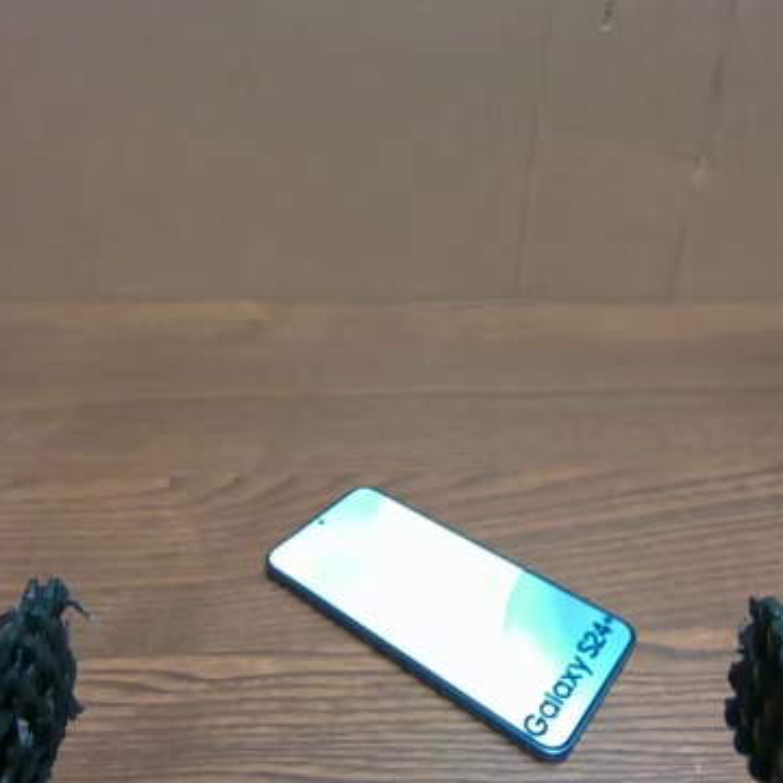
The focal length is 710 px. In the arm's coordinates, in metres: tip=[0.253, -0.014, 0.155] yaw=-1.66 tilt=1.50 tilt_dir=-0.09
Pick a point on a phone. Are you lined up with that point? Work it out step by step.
Phone: at (496, 638)
Going straight down, the gripper lands: below the picture
Error right in the picture ~ 0.043 m
Error up in the picture ~ 0.139 m
Picture right, in the arm's axes = (cos(yaw), sin(yaw)) = (cos(-1.66), sin(-1.66)) = (-0.089, -0.996)
Picture up, in the arm's axes = (-sin(yaw), cos(yaw)) = (0.996, -0.089)
Move = error right * picture right + error up * picture up = 0.043 * (-0.089, -0.996) + 0.139 * (0.996, -0.089) = (0.135, -0.055) m
Goal = tip + move = (0.253, -0.014) + (0.135, -0.055) = (0.388, -0.069) m
Distance to move = sqrt(0.135**2 + (-0.055)**2) = 0.146 m
Lined up (within 0.02 m)? 0.146 >= 0.02, so no
